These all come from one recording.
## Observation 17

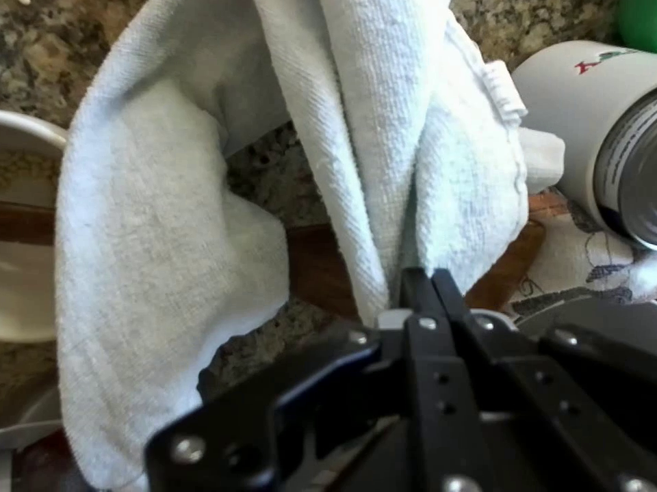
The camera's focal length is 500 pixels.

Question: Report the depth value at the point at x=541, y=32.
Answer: 30.5 cm.

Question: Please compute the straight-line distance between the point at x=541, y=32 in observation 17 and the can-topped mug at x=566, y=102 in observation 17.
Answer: 7.9 cm.

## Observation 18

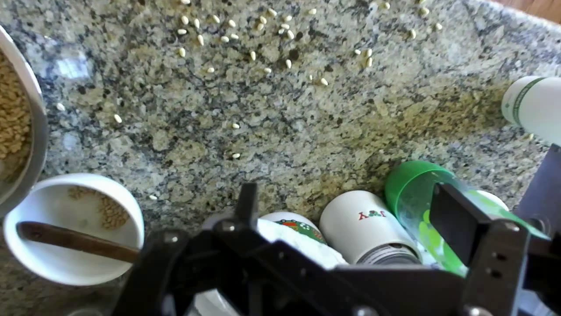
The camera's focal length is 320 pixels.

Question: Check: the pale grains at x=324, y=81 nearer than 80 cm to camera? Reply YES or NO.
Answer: YES.

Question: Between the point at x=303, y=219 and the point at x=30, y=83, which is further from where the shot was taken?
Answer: The point at x=303, y=219.

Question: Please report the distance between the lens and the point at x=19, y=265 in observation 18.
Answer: 40.2 cm.

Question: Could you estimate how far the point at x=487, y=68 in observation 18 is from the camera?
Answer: 40.3 cm.

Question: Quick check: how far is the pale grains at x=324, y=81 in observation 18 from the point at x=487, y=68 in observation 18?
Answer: 21.1 cm.

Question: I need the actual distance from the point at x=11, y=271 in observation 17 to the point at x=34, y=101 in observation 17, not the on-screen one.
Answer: 9.9 cm.

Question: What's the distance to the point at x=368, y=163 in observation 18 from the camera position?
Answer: 42.8 cm.

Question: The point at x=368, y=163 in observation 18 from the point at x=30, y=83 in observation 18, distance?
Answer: 36.8 cm.

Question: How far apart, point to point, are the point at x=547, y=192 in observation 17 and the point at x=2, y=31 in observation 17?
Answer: 30.1 cm.

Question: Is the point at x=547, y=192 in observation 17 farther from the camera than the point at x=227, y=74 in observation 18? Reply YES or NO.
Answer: NO.

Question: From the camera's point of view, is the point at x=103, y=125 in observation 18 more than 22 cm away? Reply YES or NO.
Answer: YES.

